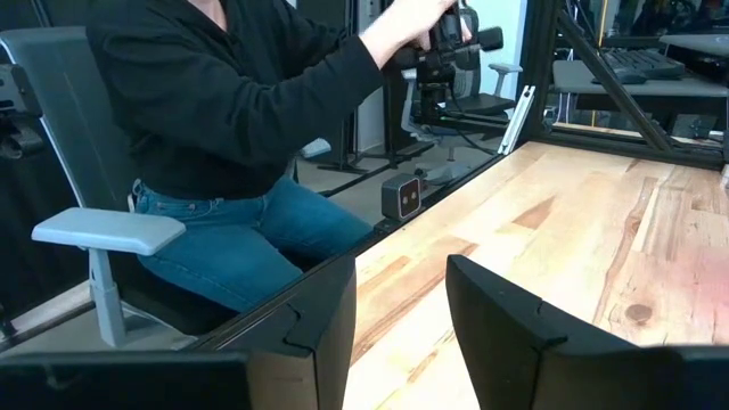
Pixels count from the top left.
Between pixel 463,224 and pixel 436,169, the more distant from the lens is pixel 436,169.
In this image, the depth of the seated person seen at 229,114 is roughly 46.1 cm.
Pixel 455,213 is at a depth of 49.0 cm.
